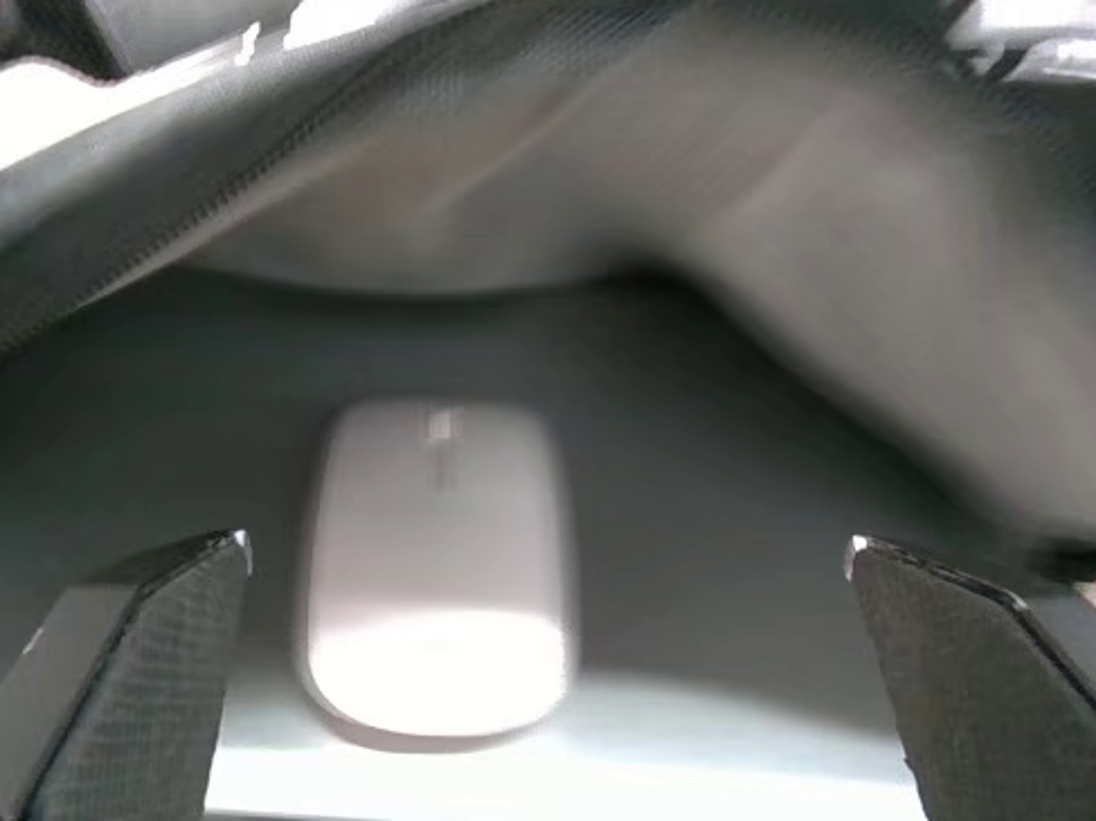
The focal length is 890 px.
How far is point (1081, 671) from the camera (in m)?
0.071
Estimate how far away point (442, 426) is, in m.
0.239
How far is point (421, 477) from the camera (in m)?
0.226
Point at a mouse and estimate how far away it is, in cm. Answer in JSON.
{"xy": [442, 554], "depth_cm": 21.0}
